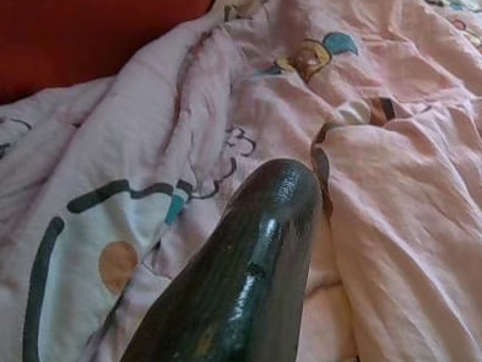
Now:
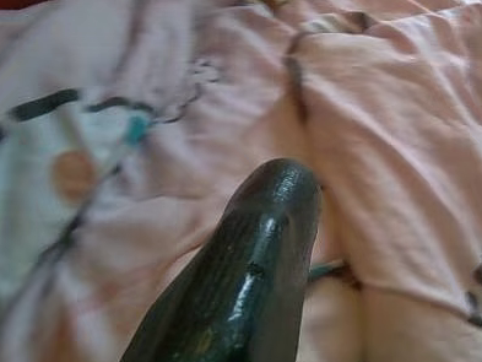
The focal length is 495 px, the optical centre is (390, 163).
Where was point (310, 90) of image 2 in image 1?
[335, 187]
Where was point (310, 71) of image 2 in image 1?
[336, 167]
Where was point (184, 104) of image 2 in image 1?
[219, 180]
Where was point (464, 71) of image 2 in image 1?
[480, 167]
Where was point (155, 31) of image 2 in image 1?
[196, 107]
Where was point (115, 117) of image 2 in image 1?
[157, 203]
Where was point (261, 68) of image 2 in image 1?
[291, 143]
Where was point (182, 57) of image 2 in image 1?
[219, 131]
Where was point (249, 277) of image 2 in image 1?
on the gripper
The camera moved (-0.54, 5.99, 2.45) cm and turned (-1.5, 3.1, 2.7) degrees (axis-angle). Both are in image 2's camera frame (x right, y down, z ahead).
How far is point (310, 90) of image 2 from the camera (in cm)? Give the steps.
Same point in image 1: (335, 187)
Lens distortion: small
Without the rotation = (335, 187) rotated by (1.5, -3.1, -2.7) degrees = (309, 177)
Disparity in y = 177 - 90 = 87 px
Pixels from centre = 177 - 163 = 14 px
Depth = (focal length * move down - pixels from centre * move ahead) / disparity = (495 * 5.99 - 14 * 2.45) / 87 = (2965.05 - 34.3) / 87 = 2930.75 / 87 = 33.7 cm
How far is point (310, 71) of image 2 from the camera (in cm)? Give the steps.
Same point in image 1: (336, 167)
Lens distortion: small
Without the rotation = (336, 167) rotated by (1.5, -3.1, -2.7) degrees = (309, 157)
Disparity in y = 157 - 71 = 86 px
Pixels from centre = 157 - 163 = -6 px
Depth = (focal length * move down - pixels from centre * move ahead) / disparity = (495 * 5.99 - (-6) * 2.45) / 86 = (2965.05 - (-14.7)) / 86 = 2979.75 / 86 = 34.6 cm
